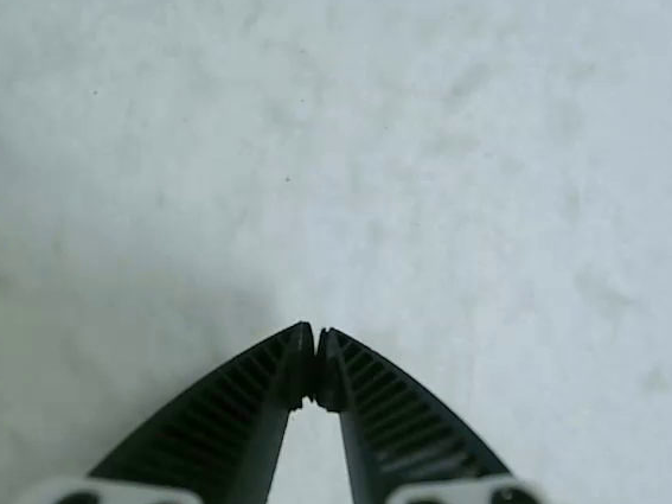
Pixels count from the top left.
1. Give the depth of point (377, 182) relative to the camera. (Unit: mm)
182 mm
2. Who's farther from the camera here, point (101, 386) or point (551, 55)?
point (551, 55)
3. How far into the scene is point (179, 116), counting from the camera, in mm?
164 mm
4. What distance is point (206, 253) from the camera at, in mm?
162 mm
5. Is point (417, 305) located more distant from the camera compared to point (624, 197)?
nope
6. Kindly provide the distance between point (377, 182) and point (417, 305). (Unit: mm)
44 mm
